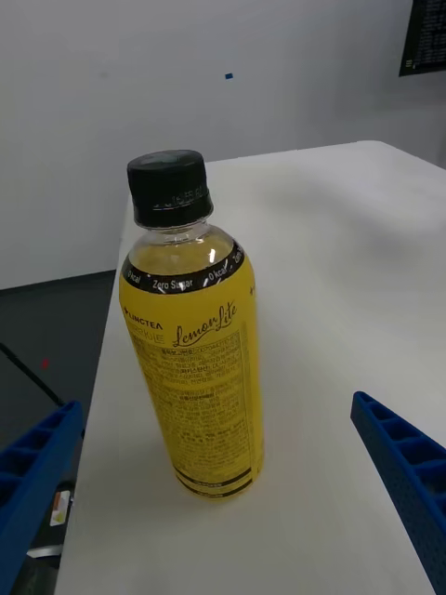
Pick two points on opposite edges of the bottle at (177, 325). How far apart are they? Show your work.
True size ≈ 5.7 cm
Opposite edges: (127, 328), (255, 321)
Size in the image = √((255 − 127)² + (328 − 321)²) = 128 px
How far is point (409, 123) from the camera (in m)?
1.727
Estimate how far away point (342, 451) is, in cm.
25.2
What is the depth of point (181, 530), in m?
0.217
